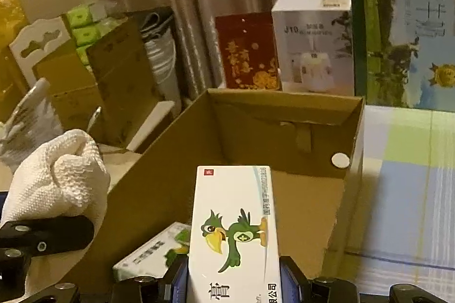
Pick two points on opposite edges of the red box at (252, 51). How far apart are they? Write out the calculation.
Actual span ≈ 10.4 cm
Edges: (220, 56), (275, 49)
Span in the image = √((275 − 220)² + (56 − 49)²) = 55 px
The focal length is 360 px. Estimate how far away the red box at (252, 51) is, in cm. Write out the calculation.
Depth = focal length × actual span ÷ span in the image = 360 × 10.4 ÷ 55 = 68.1 cm
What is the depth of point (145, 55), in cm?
142.6
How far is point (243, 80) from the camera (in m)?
0.679
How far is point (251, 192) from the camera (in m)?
0.154
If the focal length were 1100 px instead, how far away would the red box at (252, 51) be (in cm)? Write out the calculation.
Depth = focal length × actual span ÷ span in the image = 1100 × 10.4 ÷ 55 = 208.0 cm
